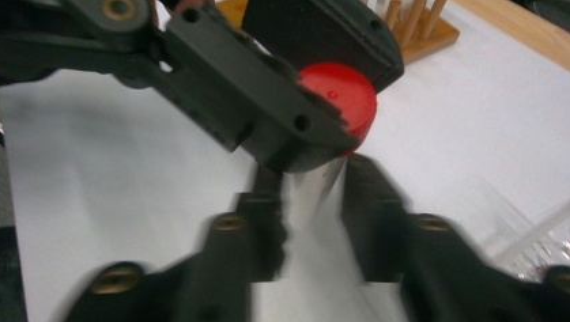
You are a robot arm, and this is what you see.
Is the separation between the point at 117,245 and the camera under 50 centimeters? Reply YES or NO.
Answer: YES
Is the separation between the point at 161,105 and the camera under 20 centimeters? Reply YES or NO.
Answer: NO
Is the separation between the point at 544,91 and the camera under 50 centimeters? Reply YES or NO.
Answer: YES
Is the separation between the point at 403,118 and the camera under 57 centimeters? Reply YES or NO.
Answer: YES
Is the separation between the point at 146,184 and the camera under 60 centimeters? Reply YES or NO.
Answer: YES
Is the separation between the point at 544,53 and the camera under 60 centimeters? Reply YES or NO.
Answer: YES
